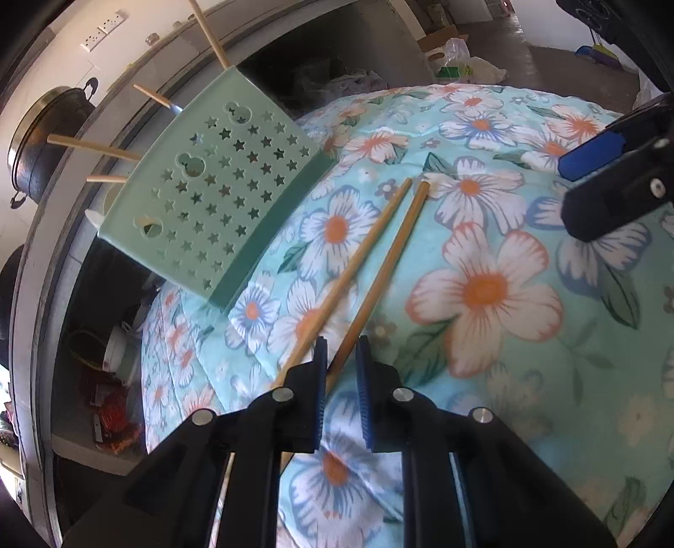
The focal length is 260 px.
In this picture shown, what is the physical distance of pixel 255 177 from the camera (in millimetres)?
198

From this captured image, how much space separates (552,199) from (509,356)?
8.5cm

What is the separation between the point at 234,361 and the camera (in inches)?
7.01

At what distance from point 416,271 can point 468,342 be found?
0.04m

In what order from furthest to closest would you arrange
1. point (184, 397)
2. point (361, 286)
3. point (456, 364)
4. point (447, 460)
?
point (184, 397)
point (361, 286)
point (456, 364)
point (447, 460)

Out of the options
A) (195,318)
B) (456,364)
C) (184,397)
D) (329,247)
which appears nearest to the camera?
(456,364)

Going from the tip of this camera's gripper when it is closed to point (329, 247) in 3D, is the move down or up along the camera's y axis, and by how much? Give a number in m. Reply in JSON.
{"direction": "up", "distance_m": 0.058}

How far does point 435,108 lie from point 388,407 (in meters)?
0.26

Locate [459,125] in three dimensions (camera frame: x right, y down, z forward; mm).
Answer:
(99, -129, 164)

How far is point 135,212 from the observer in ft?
0.49

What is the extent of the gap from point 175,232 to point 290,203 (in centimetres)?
10.2

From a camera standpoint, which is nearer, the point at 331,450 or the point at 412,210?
the point at 331,450

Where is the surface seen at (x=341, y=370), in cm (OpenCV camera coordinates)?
(0.2, 4.2, 12.3)

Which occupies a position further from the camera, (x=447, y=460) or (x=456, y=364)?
(x=456, y=364)

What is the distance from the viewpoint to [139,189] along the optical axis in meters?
0.15

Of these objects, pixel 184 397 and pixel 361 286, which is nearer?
pixel 361 286

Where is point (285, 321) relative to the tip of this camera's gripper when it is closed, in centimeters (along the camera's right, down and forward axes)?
(-3.3, -1.1, 3.2)

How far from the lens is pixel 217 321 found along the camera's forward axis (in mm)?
218

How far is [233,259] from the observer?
21.0cm

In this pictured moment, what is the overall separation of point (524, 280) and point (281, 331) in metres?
0.14

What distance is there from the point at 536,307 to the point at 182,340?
29.9cm

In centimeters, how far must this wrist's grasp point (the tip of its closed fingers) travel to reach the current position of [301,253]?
7.8

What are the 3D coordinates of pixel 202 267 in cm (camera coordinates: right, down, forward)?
(-11.3, -1.4, 19.7)

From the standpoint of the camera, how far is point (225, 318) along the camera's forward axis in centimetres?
21.2

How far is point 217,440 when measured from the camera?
0.203ft

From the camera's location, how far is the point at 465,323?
0.10 m

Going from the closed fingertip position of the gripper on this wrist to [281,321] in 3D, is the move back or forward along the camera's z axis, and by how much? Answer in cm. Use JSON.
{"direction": "forward", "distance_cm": 3.5}
